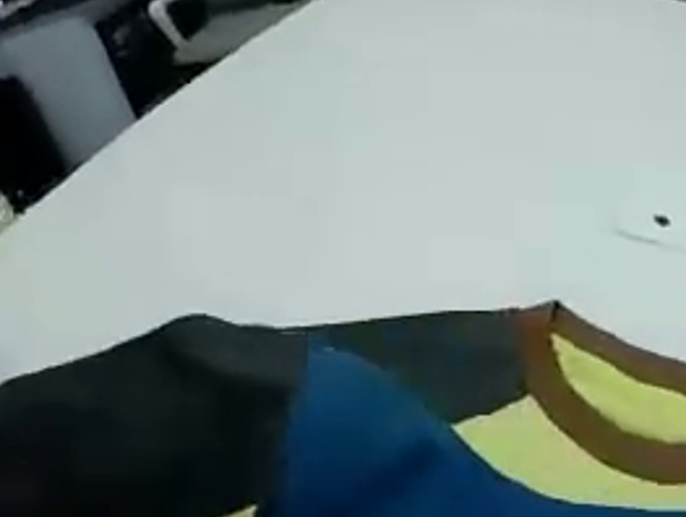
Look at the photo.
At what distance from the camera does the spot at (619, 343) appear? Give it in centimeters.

About 23.3 centimeters

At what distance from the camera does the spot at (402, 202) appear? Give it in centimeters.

About 34.8 centimeters

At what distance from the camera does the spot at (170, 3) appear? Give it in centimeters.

About 179.8 centimeters

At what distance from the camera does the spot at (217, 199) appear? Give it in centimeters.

About 38.9 centimeters

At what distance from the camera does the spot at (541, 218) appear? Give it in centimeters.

About 31.8 centimeters

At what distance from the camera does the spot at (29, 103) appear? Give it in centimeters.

About 195.7 centimeters

